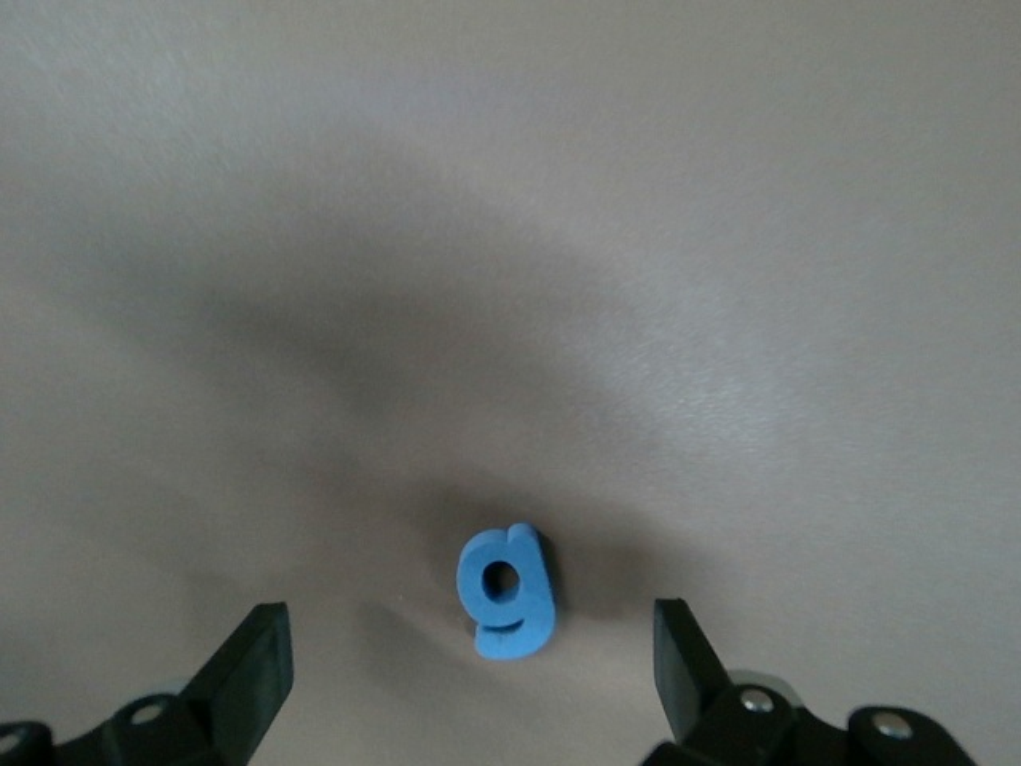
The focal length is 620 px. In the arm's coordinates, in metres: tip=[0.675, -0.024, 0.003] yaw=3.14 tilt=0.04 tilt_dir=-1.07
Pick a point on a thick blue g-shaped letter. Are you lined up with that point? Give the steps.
Thick blue g-shaped letter: at (516, 615)
Spot straight below the gripper: (473, 610)
Error right in the image: about 0.011 m
Error up in the image: about -0.001 m
Image right, in the arm's axes = (cos(yaw), sin(yaw)) = (cos(3.14), sin(3.14)) = (-1.000, 0.002)
Image up, in the arm's axes = (-sin(yaw), cos(yaw)) = (-0.002, -1.000)
Move = error right * image right + error up * image up = 0.011 * (-1.000, 0.002) + (-0.001) * (-0.002, -1.000) = (-0.011, 0.001) m
Target = tip + move = (0.675, -0.024) + (-0.011, 0.001) = (0.664, -0.023) m
Distance to move = sqrt((-0.011)^2 + 0.001^2) = 0.011 m
Lined up (within 0.02 m)? 0.011 < 0.02, so yes
